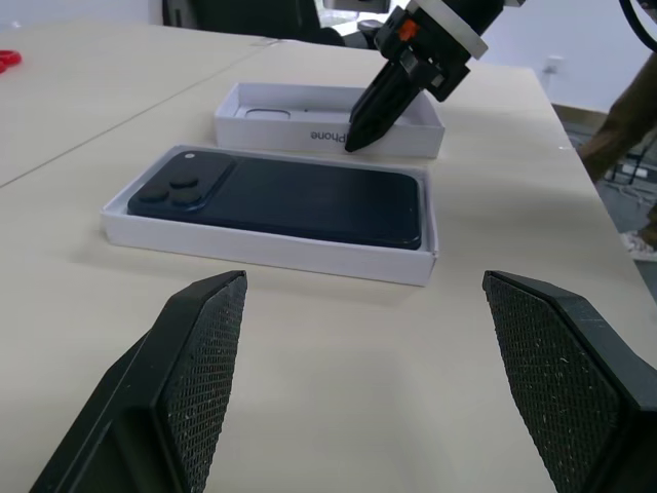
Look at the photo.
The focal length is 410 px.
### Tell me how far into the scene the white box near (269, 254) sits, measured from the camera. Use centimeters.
20.8 centimeters.

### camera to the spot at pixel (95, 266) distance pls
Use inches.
8.1 inches.

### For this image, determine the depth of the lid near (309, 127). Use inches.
12.4 inches.

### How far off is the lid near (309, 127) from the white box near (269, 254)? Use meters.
0.144 meters.

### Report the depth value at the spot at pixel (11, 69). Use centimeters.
47.9 centimeters.

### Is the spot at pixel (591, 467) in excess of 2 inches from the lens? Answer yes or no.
Yes.

